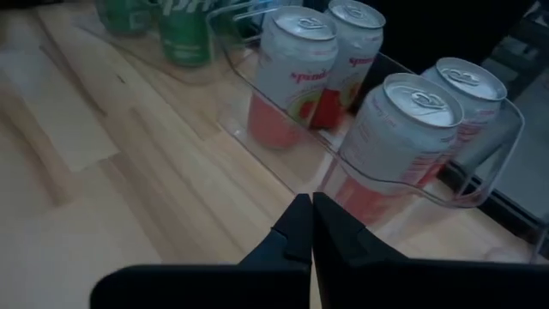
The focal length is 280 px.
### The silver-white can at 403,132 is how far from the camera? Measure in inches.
7.1 inches.

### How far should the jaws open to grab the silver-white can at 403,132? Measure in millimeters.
62 millimeters.

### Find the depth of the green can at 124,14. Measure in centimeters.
36.2 centimeters.

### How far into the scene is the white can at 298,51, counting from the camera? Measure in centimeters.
22.1 centimeters.

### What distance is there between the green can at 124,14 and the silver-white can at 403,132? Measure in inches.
14.9 inches.

